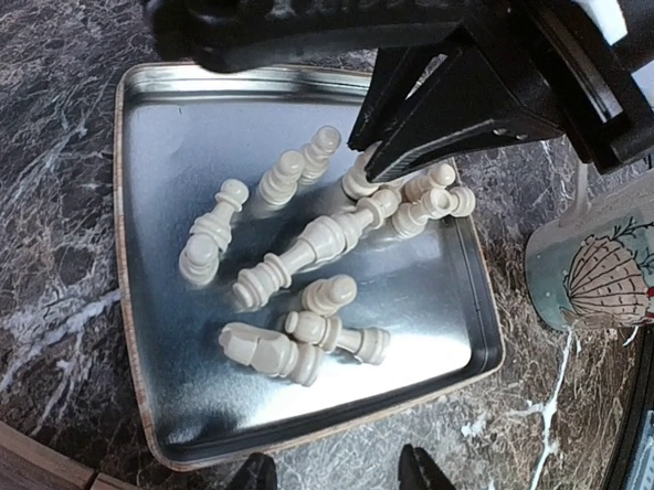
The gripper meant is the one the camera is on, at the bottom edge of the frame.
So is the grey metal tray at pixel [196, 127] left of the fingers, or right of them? left
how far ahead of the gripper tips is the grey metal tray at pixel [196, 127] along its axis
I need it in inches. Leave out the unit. 4.2
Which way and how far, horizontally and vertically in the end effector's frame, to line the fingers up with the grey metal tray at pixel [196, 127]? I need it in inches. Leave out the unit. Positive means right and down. (-2.5, -3.2)
